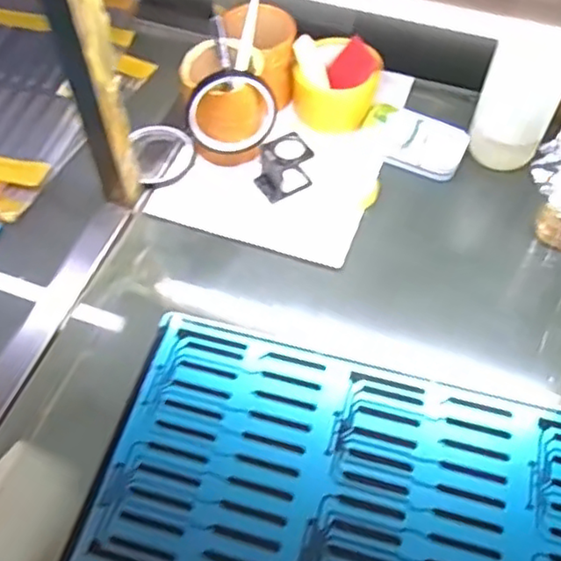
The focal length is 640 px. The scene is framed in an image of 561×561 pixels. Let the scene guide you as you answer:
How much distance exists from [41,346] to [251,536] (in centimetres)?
25.9

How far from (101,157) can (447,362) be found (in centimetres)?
37.5

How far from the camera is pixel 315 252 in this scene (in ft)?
2.110

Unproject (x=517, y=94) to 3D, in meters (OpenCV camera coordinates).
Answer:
(0.242, -0.190, 0.657)

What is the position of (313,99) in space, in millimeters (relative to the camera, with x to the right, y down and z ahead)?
(38, -207, 735)

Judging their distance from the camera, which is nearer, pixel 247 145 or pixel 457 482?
pixel 457 482

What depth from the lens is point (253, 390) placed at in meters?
0.557

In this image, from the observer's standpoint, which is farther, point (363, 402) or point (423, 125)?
point (423, 125)

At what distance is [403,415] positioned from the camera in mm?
542

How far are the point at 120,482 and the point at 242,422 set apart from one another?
0.358 ft

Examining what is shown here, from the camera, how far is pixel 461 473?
1.692ft

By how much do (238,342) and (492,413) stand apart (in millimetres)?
228

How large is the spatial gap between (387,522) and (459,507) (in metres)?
0.059

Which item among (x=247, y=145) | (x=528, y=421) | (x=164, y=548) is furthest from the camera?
(x=247, y=145)

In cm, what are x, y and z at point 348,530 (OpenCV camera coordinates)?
(5.2, 19.2, 49.1)

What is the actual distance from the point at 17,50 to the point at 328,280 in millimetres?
538

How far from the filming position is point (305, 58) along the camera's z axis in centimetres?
71.9

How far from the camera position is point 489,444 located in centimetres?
53.0

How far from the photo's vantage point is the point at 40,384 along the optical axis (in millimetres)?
569

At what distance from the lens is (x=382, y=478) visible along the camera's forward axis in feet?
1.689

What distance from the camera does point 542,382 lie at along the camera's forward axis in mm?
569

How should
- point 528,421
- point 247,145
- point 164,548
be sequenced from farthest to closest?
point 247,145 > point 528,421 > point 164,548

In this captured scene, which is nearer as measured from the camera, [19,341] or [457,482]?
[457,482]
